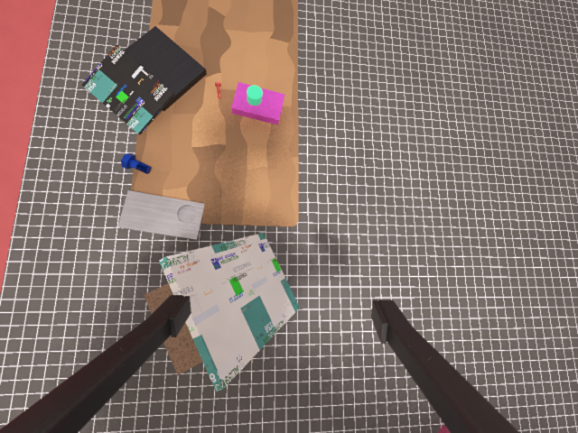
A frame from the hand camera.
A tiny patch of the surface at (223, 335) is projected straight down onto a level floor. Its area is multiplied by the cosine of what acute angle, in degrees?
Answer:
58°
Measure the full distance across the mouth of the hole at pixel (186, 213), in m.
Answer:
0.025 metres
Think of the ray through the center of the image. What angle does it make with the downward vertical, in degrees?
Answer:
14°
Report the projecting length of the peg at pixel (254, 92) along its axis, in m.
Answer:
0.017 metres
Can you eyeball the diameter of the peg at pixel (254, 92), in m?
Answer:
0.022 metres
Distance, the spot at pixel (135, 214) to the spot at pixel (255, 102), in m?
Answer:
0.227 metres
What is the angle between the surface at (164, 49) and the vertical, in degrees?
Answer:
90°
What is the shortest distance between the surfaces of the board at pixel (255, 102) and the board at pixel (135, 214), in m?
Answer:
0.146 metres
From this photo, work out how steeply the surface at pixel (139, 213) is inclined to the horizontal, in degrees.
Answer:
0°
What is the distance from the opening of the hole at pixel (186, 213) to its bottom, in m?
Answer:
0.007 metres
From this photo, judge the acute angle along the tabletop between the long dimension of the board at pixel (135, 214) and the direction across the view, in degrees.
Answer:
8°
